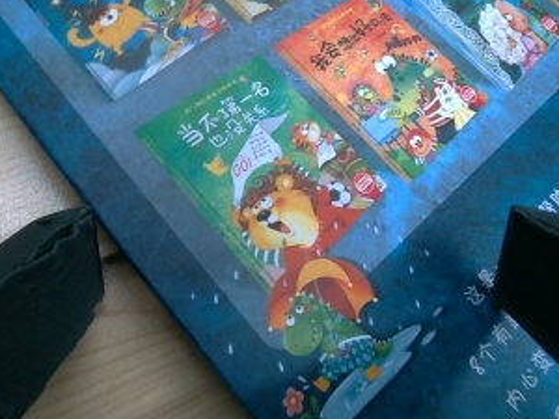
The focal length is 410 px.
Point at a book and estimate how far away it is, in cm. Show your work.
Position in the image: (386, 79)
Edges: (318, 19), (450, 140)
Span in pixels = sqrt((450 - 318)^2 + (140 - 19)^2) = 179 px
Real span: about 5.1 cm
Distance from the camera = focal length * real span / span in pixels = 410 * 5.1 / 179 = 11.7 cm
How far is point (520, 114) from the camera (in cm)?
11.5
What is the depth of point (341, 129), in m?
0.105
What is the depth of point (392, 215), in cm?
9.9
